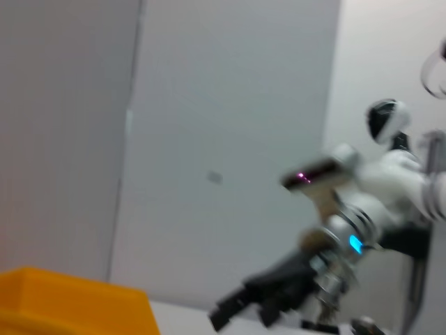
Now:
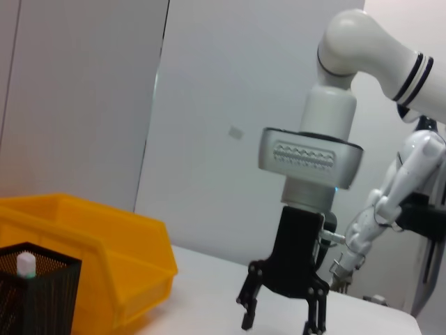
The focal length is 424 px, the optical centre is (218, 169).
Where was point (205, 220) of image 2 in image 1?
[188, 271]
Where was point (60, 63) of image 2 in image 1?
[18, 122]
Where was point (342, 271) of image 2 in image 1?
[329, 296]
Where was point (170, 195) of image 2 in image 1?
[148, 247]
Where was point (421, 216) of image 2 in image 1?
[402, 234]
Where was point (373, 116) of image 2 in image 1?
[343, 137]
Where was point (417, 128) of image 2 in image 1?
[388, 147]
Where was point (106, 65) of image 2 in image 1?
[70, 117]
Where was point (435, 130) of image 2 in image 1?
[406, 147]
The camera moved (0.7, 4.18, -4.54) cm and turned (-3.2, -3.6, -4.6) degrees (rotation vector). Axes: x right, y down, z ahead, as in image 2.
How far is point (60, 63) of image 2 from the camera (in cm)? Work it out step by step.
Match in image 1: (18, 122)
Lens distortion: small
With the camera's turn undone = (18, 122) rotated by (3.2, 3.6, 4.6) degrees = (53, 85)
Disparity in y = 85 - 63 = 22 px
Pixels from centre = 85 - 169 = -84 px
Depth = (focal length * move down - pixels from centre * move ahead) / disparity = (424 * 4.18 - (-84) * (-4.54)) / 22 = (1772.32 - 381.36) / 22 = 1390.96 / 22 = 63.2 cm
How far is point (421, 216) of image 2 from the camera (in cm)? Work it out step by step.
Match in image 1: (402, 234)
Lens distortion: small
With the camera's turn undone = (402, 234) rotated by (3.2, 3.6, 4.6) degrees = (428, 227)
Disparity in y = 227 - 216 = 11 px
Pixels from centre = 227 - 169 = 58 px
Depth = (focal length * move down - pixels from centre * move ahead) / disparity = (424 * 4.18 - 58 * (-4.54)) / 11 = (1772.32 - (-263.32)) / 11 = 2035.64 / 11 = 185.1 cm
